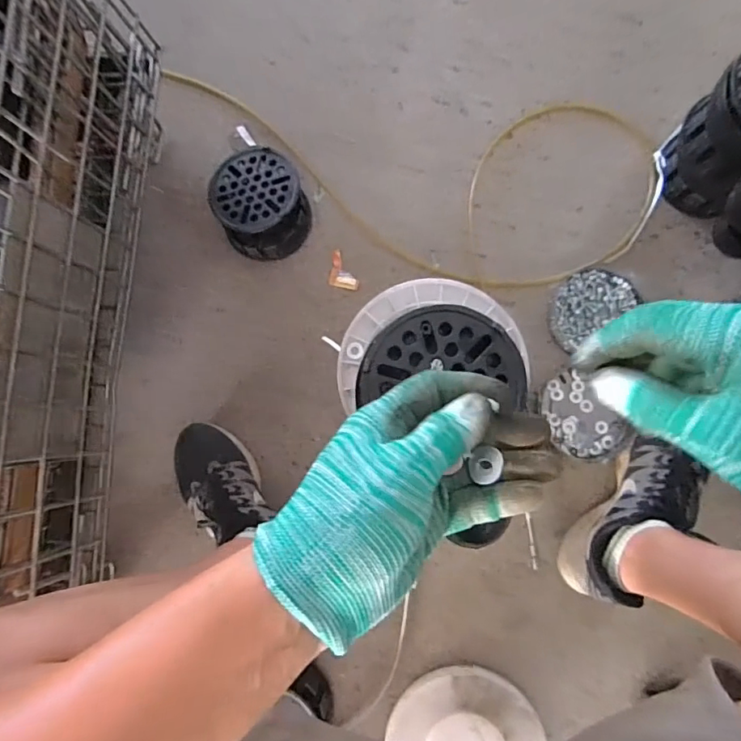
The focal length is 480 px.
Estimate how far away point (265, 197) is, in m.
0.69
